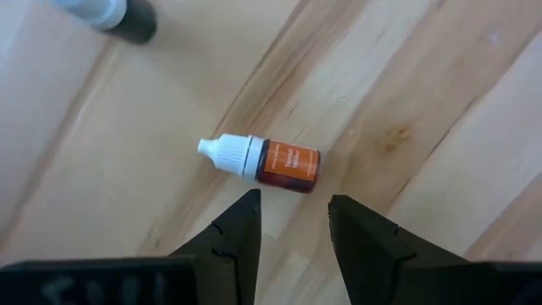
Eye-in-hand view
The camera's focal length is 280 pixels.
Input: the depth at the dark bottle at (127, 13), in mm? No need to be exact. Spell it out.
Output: eighty-nine millimetres
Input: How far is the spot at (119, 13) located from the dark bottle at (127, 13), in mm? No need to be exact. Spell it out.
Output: four millimetres
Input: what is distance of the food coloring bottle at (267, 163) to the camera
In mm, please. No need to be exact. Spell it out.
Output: one hundred four millimetres
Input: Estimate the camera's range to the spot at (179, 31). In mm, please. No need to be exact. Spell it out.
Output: one hundred nine millimetres
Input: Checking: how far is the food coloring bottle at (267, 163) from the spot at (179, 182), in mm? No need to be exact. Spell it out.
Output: forty-five millimetres
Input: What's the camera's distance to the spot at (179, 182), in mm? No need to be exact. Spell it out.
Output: one hundred twenty-three millimetres
